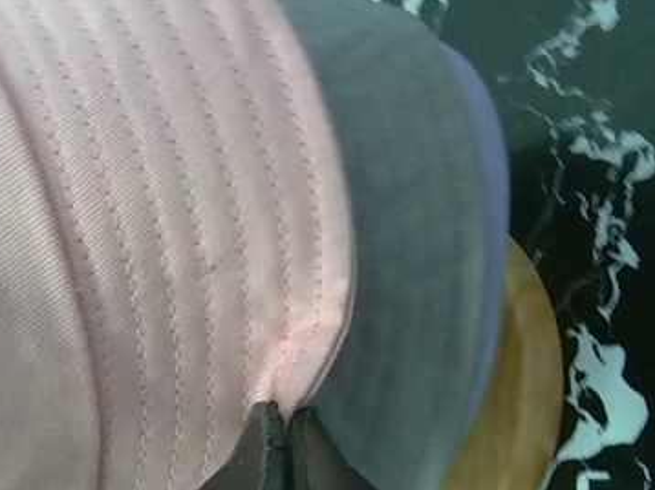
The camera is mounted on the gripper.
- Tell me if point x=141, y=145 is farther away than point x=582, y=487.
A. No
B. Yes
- A.
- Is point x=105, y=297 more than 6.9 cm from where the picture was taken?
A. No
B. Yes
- B.
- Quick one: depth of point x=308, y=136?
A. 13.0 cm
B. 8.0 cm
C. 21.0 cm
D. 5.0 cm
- A.
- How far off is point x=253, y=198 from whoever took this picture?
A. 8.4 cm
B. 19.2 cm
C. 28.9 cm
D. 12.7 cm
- D.
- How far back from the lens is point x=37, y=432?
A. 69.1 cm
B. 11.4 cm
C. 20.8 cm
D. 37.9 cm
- B.
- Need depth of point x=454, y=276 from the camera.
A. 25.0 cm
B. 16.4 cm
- B.
